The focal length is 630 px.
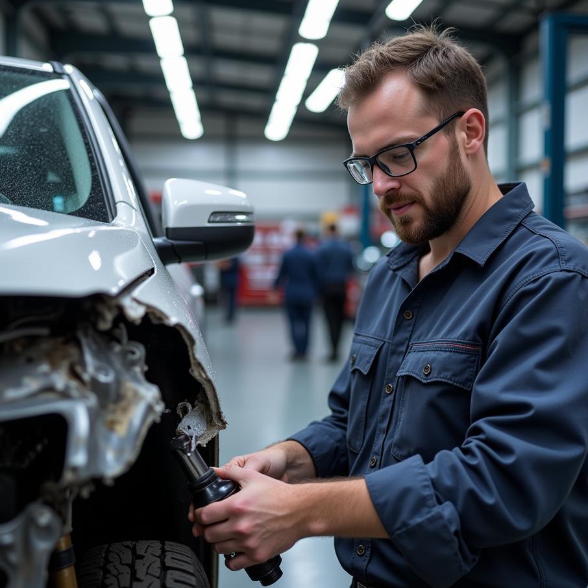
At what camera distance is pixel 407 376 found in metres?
1.18

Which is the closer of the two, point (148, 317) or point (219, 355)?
point (148, 317)

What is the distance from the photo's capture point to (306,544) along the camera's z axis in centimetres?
263

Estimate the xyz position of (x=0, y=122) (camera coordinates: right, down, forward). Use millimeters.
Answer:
(-609, -357, 1317)

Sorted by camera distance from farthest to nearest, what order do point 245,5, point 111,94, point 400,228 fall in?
point 111,94 > point 245,5 > point 400,228

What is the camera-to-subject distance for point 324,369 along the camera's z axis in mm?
6740

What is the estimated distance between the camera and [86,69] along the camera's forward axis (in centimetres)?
1388

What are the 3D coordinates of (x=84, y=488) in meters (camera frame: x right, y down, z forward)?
(-0.22, 0.20, 0.66)

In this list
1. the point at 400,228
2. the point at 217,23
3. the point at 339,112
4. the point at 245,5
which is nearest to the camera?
the point at 400,228

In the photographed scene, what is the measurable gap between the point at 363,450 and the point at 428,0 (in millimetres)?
9533

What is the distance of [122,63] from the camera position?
47.6 feet

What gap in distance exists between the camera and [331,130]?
676 inches

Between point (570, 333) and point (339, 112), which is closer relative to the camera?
point (570, 333)

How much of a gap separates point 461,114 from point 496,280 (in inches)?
14.1

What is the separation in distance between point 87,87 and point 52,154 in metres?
0.30

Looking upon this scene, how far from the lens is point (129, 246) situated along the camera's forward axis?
35.5 inches

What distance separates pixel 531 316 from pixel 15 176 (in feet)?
3.22

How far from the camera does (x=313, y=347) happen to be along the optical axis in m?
8.72

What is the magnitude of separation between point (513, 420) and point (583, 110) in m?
10.6

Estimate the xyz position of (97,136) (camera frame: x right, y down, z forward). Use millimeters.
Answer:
(-425, -339, 1365)

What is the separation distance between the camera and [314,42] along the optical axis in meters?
8.26

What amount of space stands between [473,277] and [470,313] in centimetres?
10

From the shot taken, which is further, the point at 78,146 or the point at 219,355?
the point at 219,355
